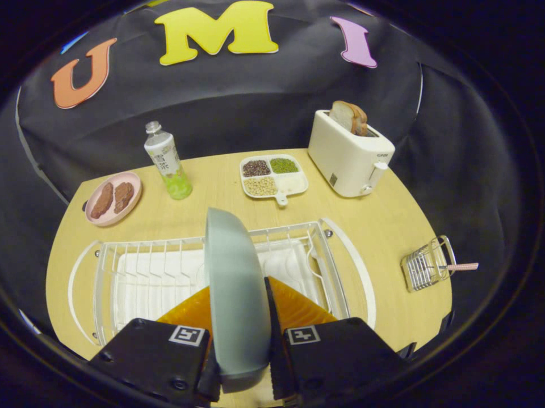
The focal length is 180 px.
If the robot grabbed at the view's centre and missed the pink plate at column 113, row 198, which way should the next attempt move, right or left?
left
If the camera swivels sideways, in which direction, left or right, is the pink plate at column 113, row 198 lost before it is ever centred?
right
